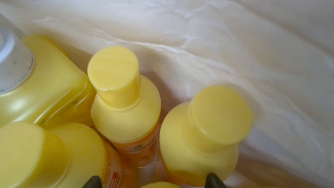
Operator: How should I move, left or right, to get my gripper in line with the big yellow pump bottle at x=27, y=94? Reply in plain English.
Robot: The big yellow pump bottle at x=27, y=94? left.
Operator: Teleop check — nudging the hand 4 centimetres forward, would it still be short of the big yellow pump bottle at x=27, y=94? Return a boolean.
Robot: false
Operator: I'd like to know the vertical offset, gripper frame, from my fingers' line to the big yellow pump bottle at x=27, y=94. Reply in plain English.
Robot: Estimate: 4.1 centimetres up.
